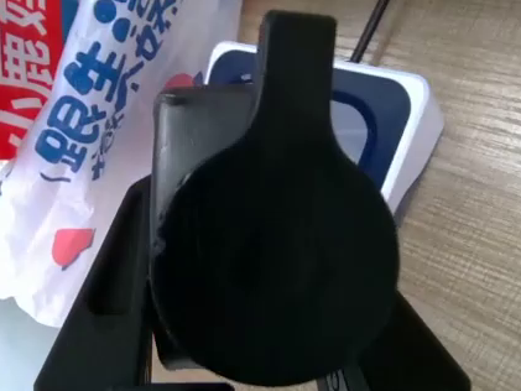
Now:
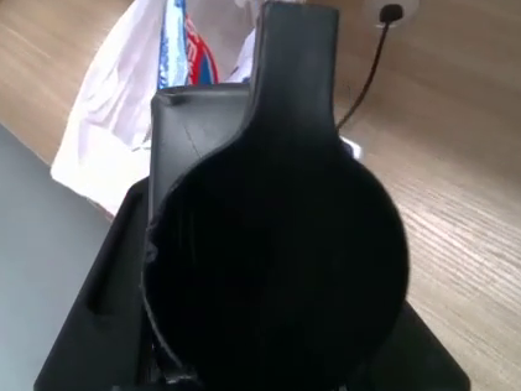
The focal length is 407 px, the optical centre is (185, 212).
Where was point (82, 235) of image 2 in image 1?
hidden
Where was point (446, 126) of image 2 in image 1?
out of view
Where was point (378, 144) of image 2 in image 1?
[462, 44]
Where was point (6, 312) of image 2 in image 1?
hidden
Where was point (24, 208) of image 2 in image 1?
hidden
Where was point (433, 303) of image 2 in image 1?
out of view
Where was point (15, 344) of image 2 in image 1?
hidden
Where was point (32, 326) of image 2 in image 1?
hidden
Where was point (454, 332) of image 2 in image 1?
out of view
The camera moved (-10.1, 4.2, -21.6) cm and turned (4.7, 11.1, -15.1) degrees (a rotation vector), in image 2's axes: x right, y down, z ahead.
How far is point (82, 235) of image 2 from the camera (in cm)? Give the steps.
Match in image 1: hidden, so can't triangulate
Depth by eye ≈ 142.3 cm
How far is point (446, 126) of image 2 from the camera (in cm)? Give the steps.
Match in image 1: out of view, so can't triangulate
Depth by eye ≈ 40.7 cm
